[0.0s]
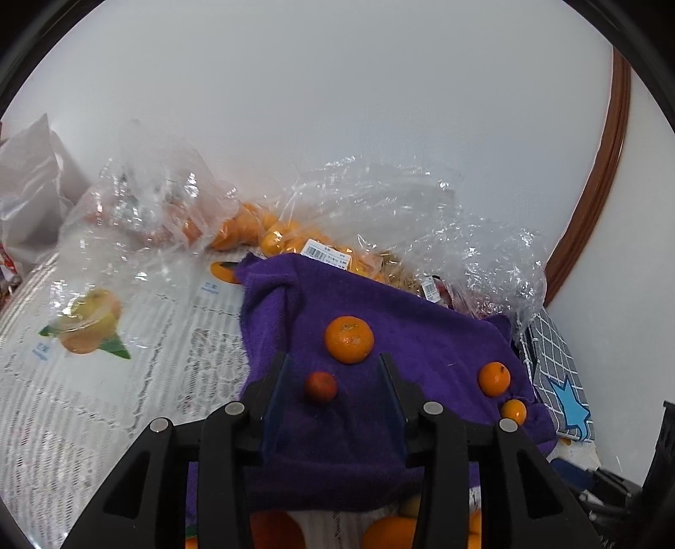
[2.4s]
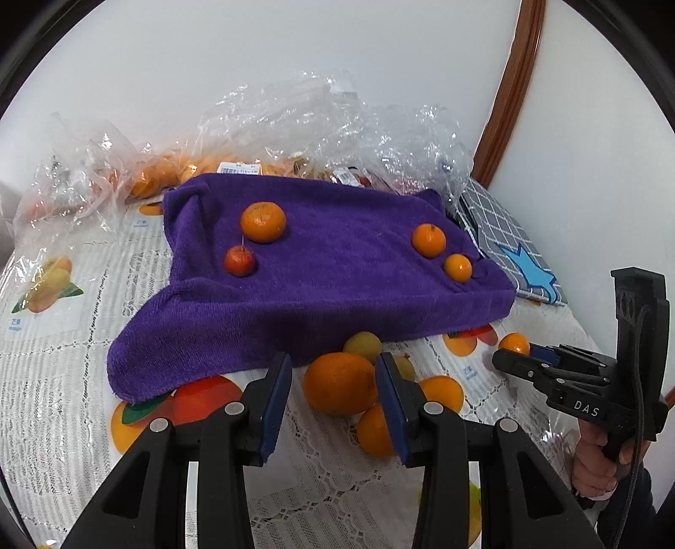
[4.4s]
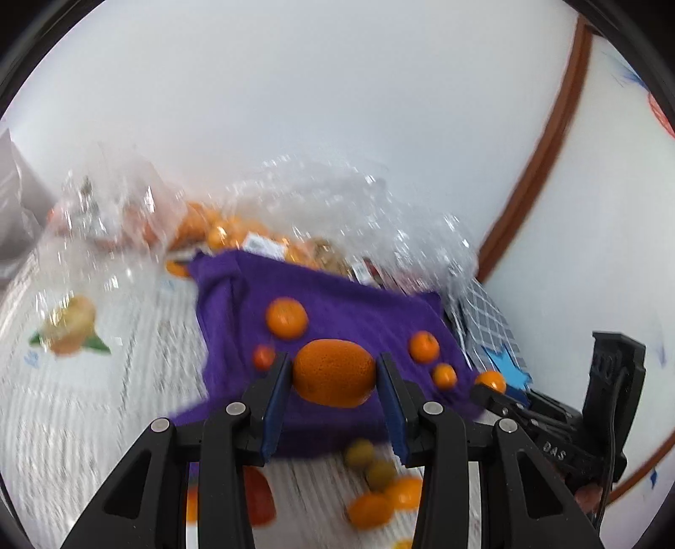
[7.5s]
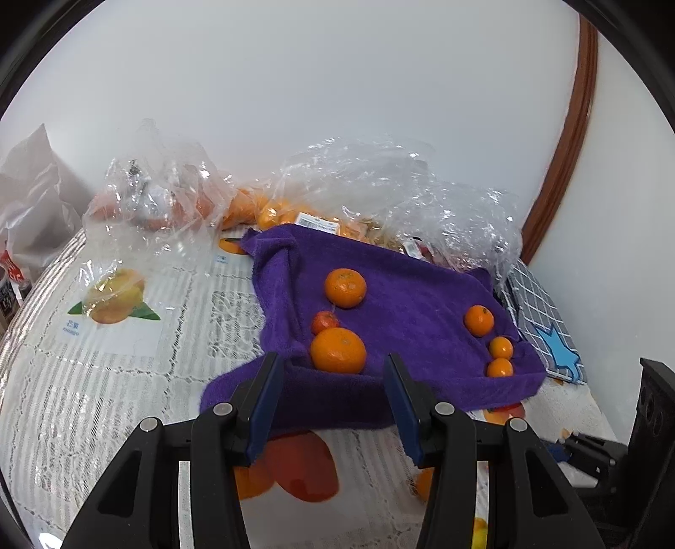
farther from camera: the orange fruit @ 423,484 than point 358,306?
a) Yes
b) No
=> b) No
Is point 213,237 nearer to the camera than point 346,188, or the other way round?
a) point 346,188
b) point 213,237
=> b) point 213,237
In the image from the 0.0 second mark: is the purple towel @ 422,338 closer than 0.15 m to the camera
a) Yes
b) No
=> b) No
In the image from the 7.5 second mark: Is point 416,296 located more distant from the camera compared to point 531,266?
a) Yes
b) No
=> b) No
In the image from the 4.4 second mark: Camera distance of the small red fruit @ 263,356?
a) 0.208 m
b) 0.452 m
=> a) 0.208 m
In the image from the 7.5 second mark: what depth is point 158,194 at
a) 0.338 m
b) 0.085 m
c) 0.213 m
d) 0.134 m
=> c) 0.213 m
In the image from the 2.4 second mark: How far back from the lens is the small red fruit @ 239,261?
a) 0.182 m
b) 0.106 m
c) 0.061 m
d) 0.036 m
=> a) 0.182 m
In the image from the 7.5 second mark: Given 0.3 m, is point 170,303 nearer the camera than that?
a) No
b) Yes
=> b) Yes
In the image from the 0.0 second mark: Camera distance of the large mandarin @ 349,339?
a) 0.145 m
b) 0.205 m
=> b) 0.205 m
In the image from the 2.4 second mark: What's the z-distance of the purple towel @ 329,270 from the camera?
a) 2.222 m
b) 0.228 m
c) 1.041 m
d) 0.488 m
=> b) 0.228 m
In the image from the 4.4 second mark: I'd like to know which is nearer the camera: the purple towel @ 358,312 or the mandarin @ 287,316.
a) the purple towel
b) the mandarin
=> b) the mandarin
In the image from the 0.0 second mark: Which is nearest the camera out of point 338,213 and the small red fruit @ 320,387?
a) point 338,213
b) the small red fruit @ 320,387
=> b) the small red fruit @ 320,387
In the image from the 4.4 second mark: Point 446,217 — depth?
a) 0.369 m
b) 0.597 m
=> a) 0.369 m
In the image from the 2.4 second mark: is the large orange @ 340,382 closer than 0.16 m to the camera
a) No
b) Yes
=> b) Yes
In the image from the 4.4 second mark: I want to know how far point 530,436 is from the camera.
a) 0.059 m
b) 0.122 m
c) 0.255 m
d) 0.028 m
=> b) 0.122 m
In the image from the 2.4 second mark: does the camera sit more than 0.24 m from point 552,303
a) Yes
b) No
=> a) Yes
